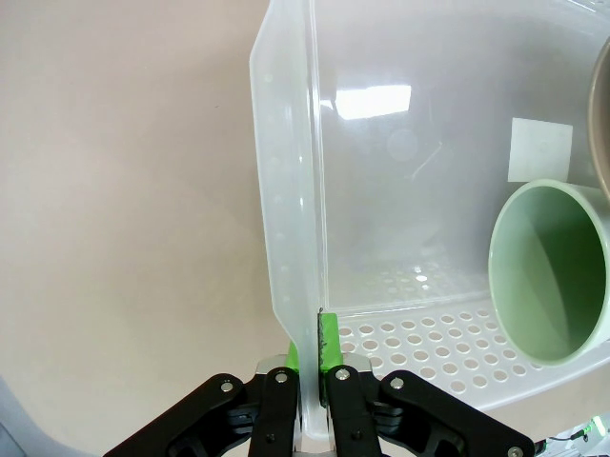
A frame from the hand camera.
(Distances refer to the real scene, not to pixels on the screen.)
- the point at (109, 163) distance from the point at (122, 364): 0.168 m
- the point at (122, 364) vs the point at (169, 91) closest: the point at (169, 91)
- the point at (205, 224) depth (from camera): 0.199 m
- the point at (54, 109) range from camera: 0.173 m
